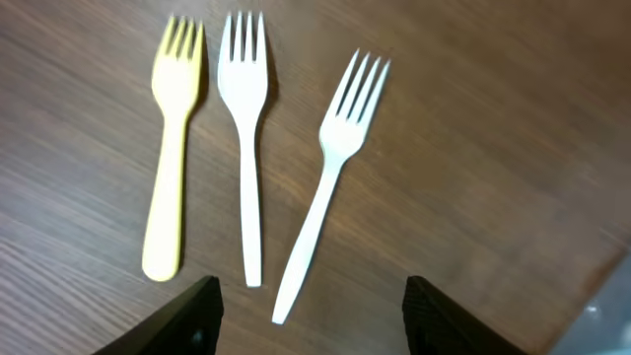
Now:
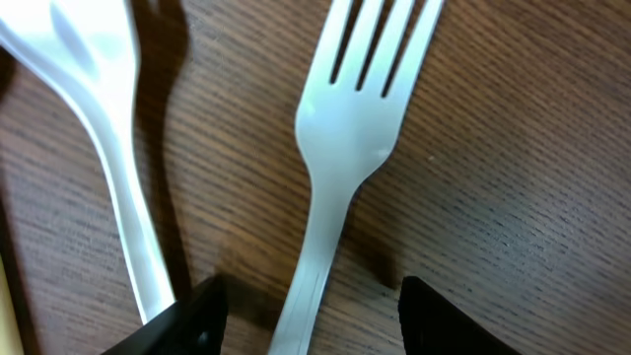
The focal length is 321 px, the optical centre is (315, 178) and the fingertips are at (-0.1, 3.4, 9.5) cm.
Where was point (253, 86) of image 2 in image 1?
[304, 113]
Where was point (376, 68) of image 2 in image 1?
[355, 110]
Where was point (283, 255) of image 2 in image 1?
[307, 192]
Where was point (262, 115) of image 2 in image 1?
[306, 126]
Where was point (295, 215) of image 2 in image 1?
[315, 174]
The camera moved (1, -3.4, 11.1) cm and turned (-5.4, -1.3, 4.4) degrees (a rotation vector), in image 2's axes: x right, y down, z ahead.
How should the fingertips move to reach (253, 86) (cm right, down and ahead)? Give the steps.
Same point in image 1: (304, 113)
Lens distortion: small
Without the rotation = (304, 113) rotated by (5.4, 1.3, -4.4) degrees = (305, 82)
Shift in x = 305 - 253 = 52 px
Pixels from centre = 305 - 315 = -10 px
Depth = (focal length * move right - pixels from centre * move ahead) / shift = (321 * 1 - (-10) * 11.1) / 52 = (321 - (-111)) / 52 = 432 / 52 = 8.3 cm
Right of the camera = (x - centre x) * depth / focal length = (253 - 315) * 8.3 / 321 = -1.6 cm
Down from the camera = (y - centre y) * depth / focal length = (86 - 178) * 8.3 / 321 = -2.4 cm
From the fingertips = (right, down, depth) - fingertips = (-1.6, -2.4, 8.3) - (-0.1, 3.4, 9.5) = (-1.5, -5.8, -1.2) cm
Between the fingers? no
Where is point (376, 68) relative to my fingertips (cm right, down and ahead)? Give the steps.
Same point in image 1: (355, 110)
Lens distortion: small, but there's too little parallax to triangulate reliably
Depth by eye: about 8.4 cm
Right of the camera = (x - centre x) * depth / focal length = (376 - 315) * 8.4 / 321 = 1.6 cm
Down from the camera = (y - centre y) * depth / focal length = (68 - 178) * 8.4 / 321 = -2.9 cm
From the fingertips = (right, down, depth) - fingertips = (1.6, -2.9, 8.4) - (-0.1, 3.4, 9.5) = (1.7, -6.3, -1.1) cm
Between the fingers? no
